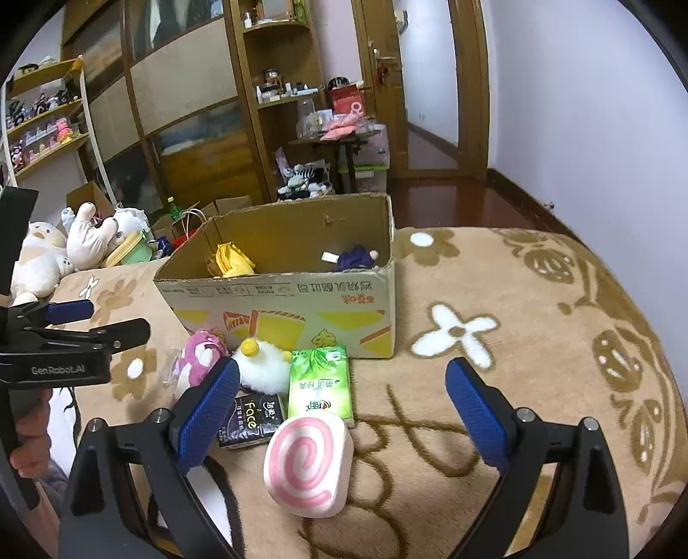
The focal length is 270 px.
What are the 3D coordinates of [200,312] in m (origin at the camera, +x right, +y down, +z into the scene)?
(-0.141, 0.026, 0.235)

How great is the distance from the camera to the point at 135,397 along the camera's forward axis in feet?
0.760

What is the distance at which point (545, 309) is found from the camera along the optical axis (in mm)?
241

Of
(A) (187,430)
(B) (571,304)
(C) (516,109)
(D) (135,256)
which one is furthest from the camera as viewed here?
(C) (516,109)

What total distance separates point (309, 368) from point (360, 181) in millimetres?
1342

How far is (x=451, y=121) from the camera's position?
1476mm

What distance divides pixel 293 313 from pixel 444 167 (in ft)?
6.279

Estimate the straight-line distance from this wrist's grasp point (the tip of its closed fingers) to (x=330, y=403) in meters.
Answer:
0.081

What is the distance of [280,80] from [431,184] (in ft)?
3.885

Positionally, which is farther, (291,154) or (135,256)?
(291,154)

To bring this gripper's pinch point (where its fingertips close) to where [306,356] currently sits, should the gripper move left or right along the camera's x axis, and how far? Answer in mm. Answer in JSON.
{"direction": "left", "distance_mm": 33}

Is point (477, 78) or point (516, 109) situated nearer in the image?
point (516, 109)

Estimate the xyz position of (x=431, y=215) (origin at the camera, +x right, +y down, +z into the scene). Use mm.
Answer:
(479, -378, 1343)

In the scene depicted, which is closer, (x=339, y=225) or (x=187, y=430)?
(x=187, y=430)

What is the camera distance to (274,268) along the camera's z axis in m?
0.362

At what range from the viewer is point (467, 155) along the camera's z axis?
159.5cm

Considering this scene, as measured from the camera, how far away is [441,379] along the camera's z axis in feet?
0.705

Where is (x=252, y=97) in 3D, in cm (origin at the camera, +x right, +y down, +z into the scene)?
(-40.9, -85.4, 93.1)

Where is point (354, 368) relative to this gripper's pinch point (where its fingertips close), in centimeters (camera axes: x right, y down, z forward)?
(1.0, 4.1, 11.1)

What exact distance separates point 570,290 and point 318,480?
354mm

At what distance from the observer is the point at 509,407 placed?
0.223 feet

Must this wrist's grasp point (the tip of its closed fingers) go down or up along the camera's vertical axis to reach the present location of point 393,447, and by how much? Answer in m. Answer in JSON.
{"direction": "down", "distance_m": 0.089}

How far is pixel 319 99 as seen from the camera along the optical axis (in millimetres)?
1123

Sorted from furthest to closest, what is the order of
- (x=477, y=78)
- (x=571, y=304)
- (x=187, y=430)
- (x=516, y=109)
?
(x=477, y=78)
(x=516, y=109)
(x=571, y=304)
(x=187, y=430)

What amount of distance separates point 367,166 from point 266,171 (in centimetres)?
53.2

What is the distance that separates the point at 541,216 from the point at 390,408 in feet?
5.031

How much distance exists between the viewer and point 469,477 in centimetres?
14.3
